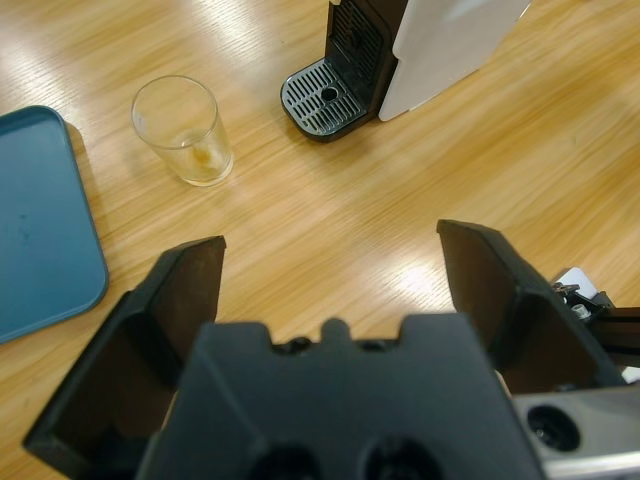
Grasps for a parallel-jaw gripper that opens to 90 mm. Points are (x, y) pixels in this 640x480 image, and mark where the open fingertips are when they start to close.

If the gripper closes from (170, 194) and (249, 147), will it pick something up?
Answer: No

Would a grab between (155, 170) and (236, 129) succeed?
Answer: Yes

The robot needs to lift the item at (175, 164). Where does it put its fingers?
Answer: [[138, 147], [228, 108]]

